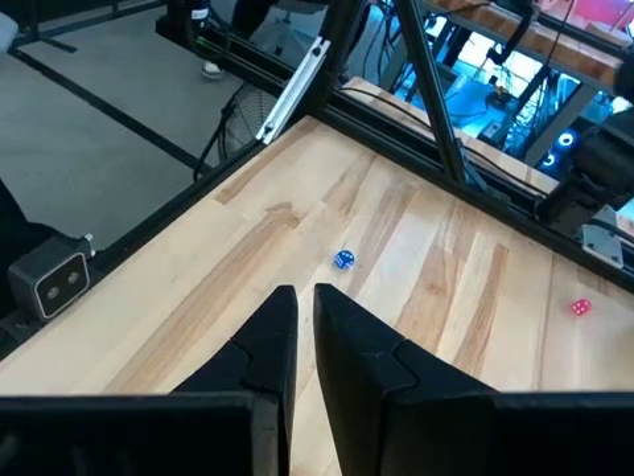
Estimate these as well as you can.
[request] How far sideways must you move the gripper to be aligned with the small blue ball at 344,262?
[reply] 2.4 in to the right.
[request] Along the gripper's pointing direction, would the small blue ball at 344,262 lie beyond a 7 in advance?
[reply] Yes.
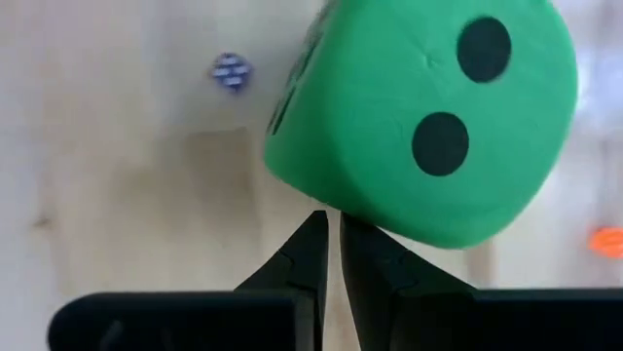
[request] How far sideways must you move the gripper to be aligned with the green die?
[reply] 0.6 in to the right.
